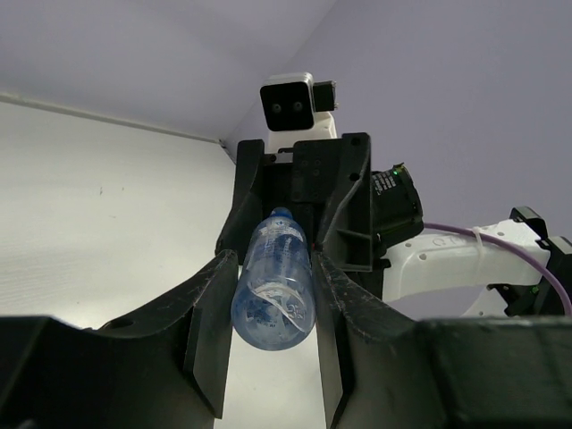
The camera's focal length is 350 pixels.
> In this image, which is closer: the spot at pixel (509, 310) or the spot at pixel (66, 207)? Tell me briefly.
The spot at pixel (509, 310), by the look of it.
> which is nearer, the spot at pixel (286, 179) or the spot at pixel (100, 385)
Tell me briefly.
The spot at pixel (100, 385) is in front.
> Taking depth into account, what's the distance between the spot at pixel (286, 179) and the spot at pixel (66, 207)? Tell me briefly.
It comes to 368 mm.
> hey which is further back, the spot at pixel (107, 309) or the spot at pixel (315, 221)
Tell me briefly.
Farther: the spot at pixel (107, 309)
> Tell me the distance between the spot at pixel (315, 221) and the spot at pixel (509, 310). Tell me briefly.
approx 308 mm
